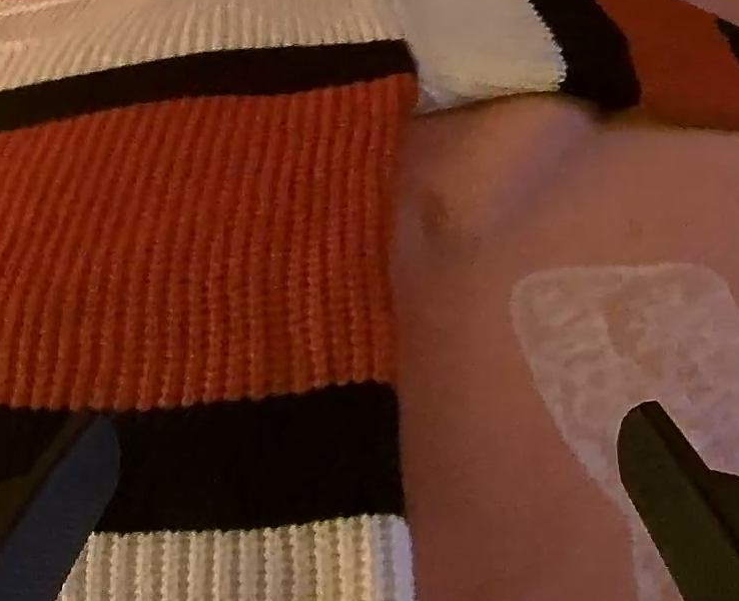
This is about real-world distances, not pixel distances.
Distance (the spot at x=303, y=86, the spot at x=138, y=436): 21 cm
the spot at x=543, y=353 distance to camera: 23 cm
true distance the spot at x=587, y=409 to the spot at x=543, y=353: 3 cm
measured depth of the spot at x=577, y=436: 21 cm
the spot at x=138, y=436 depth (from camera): 20 cm
